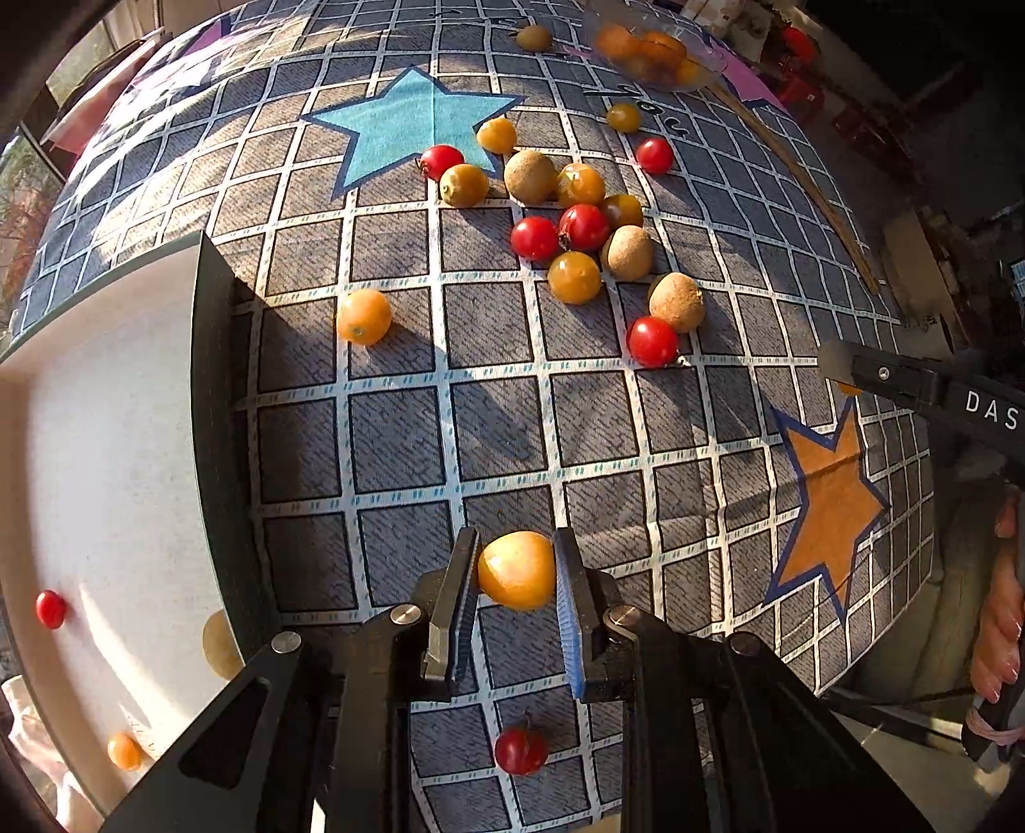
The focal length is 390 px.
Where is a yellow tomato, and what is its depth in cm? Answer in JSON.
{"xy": [517, 569], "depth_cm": 10.5}
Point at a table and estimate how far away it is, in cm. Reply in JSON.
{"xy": [396, 436], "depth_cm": 14.3}
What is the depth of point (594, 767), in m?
0.136
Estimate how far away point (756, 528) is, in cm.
17.0
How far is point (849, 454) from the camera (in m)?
0.193
